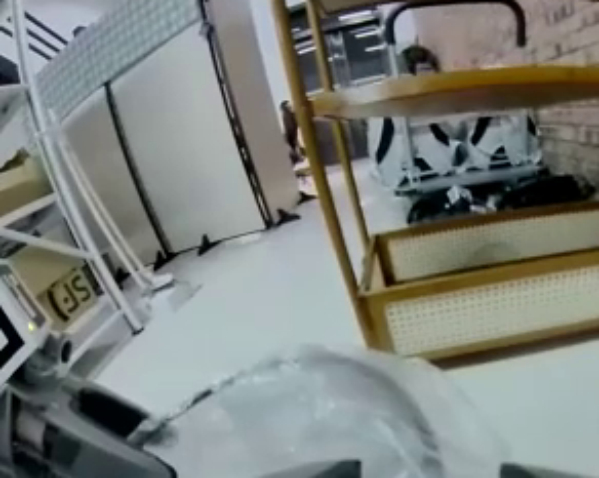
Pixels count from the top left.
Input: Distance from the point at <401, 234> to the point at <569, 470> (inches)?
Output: 22.3 inches
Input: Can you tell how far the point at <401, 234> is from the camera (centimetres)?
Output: 68.5 centimetres
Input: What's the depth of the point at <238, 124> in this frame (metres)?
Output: 1.939 metres
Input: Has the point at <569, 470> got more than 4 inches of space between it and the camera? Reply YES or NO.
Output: YES
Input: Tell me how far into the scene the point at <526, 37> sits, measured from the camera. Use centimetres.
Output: 88.4 centimetres
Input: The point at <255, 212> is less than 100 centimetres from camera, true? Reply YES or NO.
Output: NO
